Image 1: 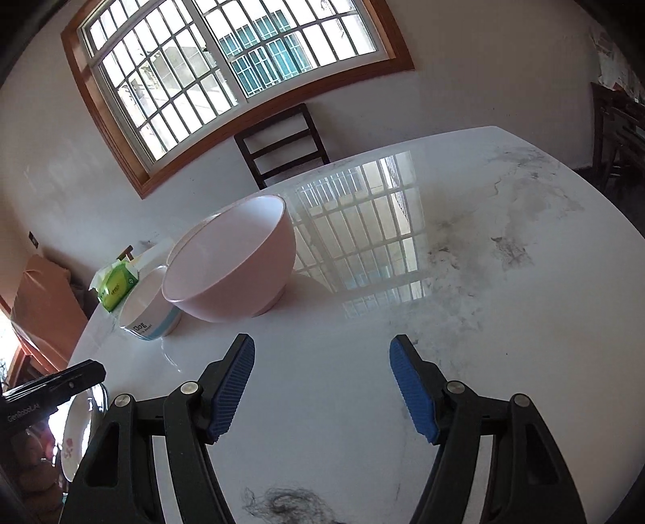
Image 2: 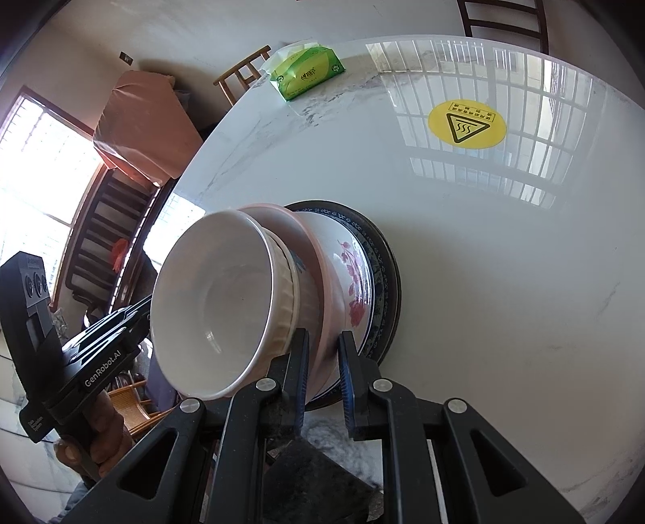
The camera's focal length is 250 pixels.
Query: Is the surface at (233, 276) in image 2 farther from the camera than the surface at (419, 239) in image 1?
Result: no
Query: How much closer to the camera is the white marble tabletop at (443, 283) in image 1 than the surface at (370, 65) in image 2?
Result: 5.5 inches
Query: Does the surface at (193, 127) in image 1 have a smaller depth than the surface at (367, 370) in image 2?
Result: no
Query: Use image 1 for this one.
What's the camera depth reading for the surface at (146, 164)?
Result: 42.6 inches
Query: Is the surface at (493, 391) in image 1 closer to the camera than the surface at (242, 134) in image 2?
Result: yes
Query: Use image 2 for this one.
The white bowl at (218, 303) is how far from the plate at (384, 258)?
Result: 5.1 inches
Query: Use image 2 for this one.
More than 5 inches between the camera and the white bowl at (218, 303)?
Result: yes
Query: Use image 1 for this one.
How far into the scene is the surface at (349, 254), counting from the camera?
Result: 10.4 inches
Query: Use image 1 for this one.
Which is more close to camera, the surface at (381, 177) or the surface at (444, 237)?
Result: the surface at (444, 237)
